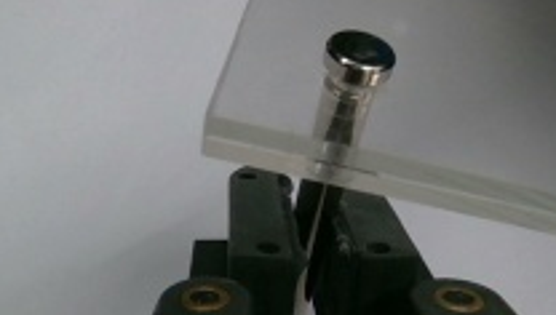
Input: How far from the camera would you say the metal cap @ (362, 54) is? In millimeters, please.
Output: 93 millimeters
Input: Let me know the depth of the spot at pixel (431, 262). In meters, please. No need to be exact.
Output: 0.13 meters
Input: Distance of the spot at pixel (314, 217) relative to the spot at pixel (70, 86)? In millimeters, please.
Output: 88 millimeters
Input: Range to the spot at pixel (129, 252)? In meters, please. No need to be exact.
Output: 0.13 meters
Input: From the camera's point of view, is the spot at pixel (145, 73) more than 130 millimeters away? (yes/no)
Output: Yes
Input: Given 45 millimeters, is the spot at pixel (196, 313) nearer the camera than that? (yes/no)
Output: No
